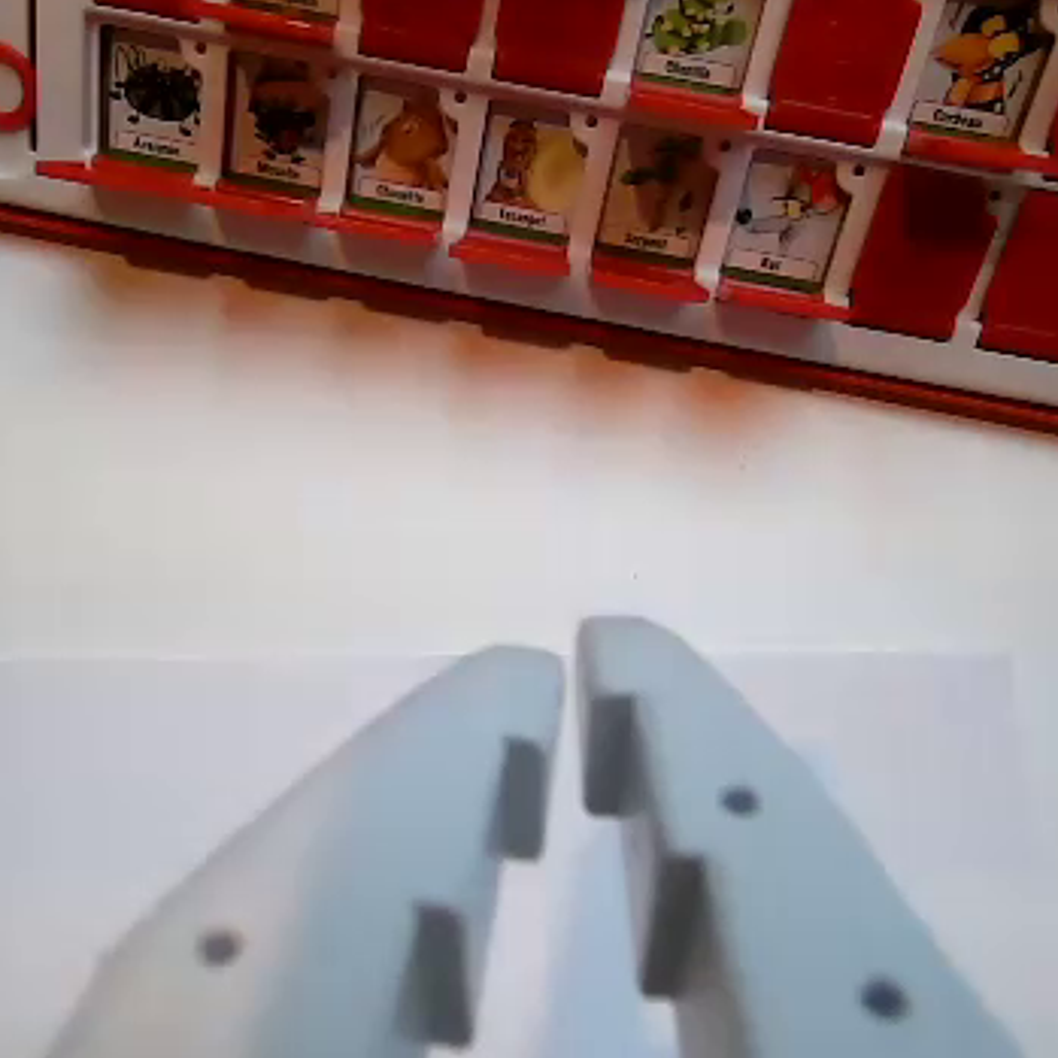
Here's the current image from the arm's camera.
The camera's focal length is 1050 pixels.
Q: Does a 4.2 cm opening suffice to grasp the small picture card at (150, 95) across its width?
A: yes
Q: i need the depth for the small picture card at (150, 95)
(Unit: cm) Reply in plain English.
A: In camera coordinates, the small picture card at (150, 95) has a depth of 26.0 cm.
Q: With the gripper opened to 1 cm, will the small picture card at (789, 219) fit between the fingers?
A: no
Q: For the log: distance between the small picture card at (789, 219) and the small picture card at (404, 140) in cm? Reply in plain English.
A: The distance of the small picture card at (789, 219) from the small picture card at (404, 140) is about 9.6 cm.
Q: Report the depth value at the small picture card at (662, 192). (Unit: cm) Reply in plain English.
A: The distance between the lens and the small picture card at (662, 192) is 25.5 cm.
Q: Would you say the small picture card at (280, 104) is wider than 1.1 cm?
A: yes
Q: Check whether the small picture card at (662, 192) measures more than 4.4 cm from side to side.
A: no
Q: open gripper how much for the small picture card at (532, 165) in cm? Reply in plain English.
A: Side to side, the width of the small picture card at (532, 165) is about 2.5 cm.
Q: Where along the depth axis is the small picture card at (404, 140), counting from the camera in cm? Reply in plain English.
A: The depth at the small picture card at (404, 140) is 25.8 cm.
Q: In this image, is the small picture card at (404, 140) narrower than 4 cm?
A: yes
